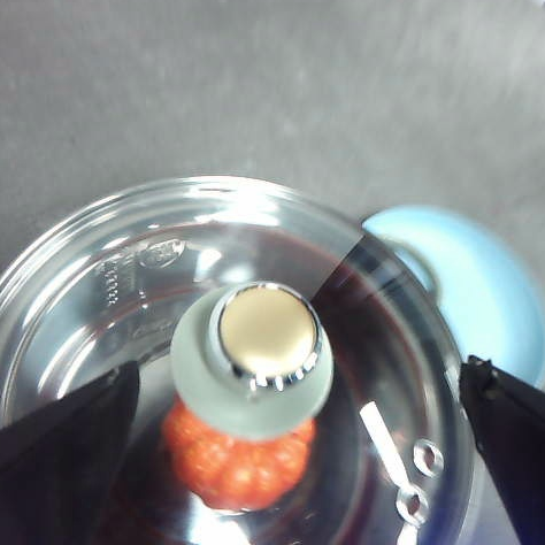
left or right from the jaws to the lid knob:
Left.
forward distance from the fingertips along the approach axis to the lid knob:
0.062 metres.
